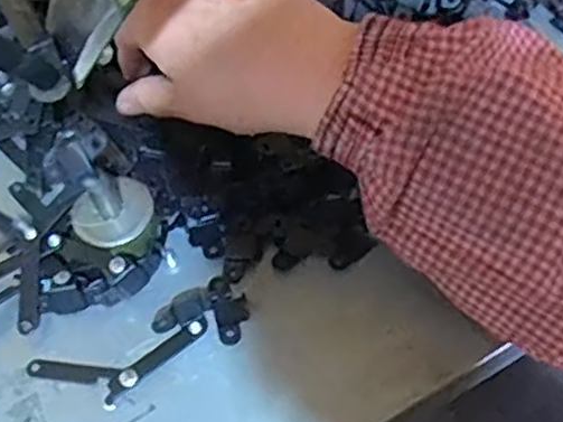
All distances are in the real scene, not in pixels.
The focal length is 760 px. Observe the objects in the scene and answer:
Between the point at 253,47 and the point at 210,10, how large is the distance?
2.5cm

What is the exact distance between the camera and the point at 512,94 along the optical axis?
0.954 feet

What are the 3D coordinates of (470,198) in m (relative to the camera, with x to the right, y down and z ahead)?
(0.074, -0.005, 0.299)

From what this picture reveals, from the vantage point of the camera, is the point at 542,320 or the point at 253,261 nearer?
the point at 542,320

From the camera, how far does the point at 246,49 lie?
318 millimetres

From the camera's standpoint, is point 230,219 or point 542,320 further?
point 230,219

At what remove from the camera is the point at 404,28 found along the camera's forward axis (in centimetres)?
31.0

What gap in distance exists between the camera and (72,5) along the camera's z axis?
0.273m

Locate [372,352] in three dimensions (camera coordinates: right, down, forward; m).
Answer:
(0.041, 0.064, 0.343)

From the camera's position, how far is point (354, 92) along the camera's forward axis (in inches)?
11.95

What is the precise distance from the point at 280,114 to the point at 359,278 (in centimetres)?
8.9

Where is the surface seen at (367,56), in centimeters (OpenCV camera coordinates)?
(3.5, -6.2, 30.6)

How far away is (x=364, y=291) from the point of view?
35.7cm

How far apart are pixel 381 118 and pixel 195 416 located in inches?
5.95

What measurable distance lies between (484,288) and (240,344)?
0.112m

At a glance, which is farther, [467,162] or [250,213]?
[250,213]

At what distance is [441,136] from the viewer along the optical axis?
298 mm

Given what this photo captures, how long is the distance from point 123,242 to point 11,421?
0.310ft

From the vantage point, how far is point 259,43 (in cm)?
31.8

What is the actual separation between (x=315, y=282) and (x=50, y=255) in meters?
0.126

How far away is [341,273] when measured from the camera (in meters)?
0.362
